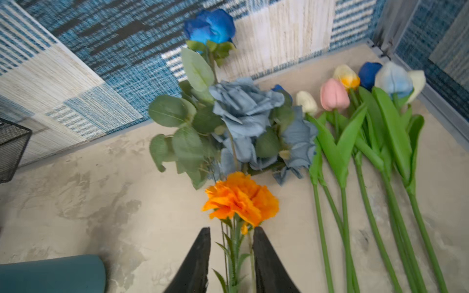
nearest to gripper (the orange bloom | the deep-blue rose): The orange bloom
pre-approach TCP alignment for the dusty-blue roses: Right: 0.02 metres, up: 0.03 metres
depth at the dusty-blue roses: 0.19 metres
